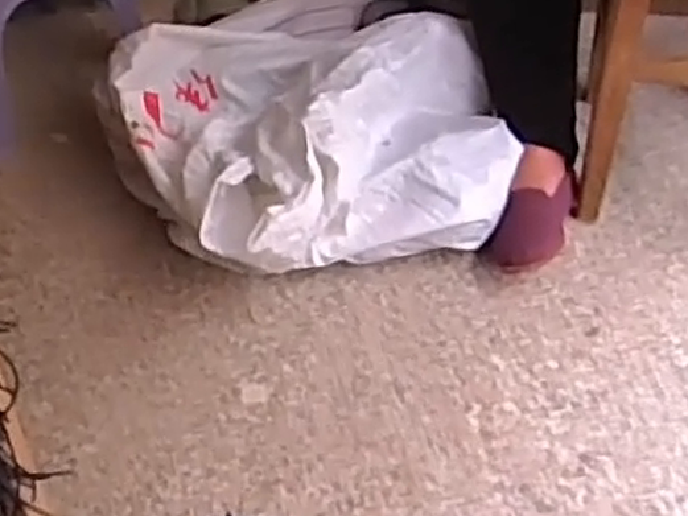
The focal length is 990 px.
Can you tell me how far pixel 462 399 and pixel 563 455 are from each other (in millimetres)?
119

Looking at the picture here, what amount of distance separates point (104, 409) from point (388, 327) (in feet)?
1.173

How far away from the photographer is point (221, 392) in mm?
1167

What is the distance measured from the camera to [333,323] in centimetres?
124.1

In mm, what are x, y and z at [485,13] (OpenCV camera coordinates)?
(203, -356, 1458)

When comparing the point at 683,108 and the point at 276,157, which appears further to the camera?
the point at 683,108

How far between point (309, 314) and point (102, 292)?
27.3cm

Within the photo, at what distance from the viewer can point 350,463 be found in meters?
1.098

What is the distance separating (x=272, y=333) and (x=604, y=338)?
0.394 meters

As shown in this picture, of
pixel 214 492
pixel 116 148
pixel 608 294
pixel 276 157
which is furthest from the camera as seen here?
pixel 116 148

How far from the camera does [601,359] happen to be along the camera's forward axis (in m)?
1.224

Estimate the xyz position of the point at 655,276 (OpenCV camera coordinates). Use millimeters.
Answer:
(388, 20, 1331)

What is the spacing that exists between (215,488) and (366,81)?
1.786ft

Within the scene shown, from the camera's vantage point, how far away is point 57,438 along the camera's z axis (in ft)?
3.642

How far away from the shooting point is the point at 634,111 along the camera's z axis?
158.9cm

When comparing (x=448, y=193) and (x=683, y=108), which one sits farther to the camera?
(x=683, y=108)

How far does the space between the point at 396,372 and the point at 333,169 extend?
0.250 meters

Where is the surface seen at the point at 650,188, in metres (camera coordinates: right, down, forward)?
(0.419, -0.100, 1.449)

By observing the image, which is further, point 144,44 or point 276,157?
point 144,44

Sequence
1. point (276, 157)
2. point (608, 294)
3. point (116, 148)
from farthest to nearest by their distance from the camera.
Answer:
1. point (116, 148)
2. point (608, 294)
3. point (276, 157)

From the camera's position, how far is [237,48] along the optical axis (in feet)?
4.803

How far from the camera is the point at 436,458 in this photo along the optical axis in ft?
3.643

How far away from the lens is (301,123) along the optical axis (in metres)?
1.219
